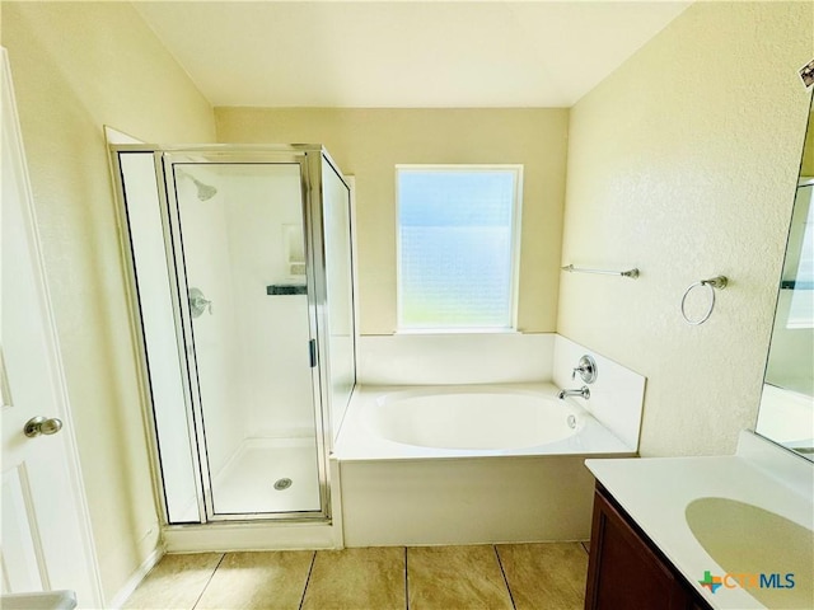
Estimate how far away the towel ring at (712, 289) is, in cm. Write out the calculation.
Edges: (720, 275), (692, 325)
True size ≈ 20.6 cm
Size in the image = √((720 − 692)² + (325 − 275)²) = 57 px
Focal length ≈ 330 px
Depth = focal length × true size / size in the image = 330 × 20.6 / 57 = 119.3 cm
